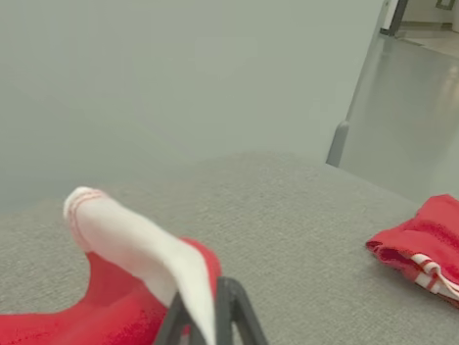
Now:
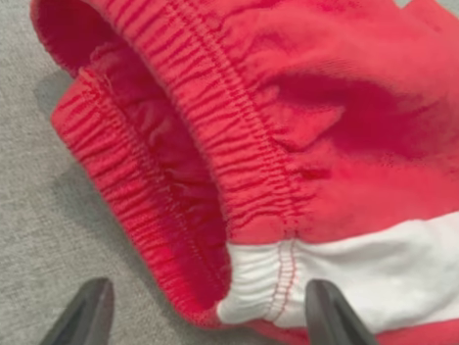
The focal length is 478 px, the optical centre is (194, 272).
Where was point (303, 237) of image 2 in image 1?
out of view
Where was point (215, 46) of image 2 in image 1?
out of view
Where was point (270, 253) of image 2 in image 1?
out of view
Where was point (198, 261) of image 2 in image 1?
out of view
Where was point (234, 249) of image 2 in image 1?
out of view
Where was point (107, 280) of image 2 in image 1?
out of view
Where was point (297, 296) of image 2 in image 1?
out of view
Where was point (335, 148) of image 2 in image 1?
out of view
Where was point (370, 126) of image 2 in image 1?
out of view
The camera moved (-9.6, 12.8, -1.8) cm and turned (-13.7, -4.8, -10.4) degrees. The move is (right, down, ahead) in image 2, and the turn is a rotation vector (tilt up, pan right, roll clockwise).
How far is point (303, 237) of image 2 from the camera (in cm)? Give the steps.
In image 1: out of view, so can't triangulate
Depth ~ 11.7 cm
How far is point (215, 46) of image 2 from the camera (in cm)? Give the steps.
In image 1: out of view, so can't triangulate
Depth ~ 10.6 cm
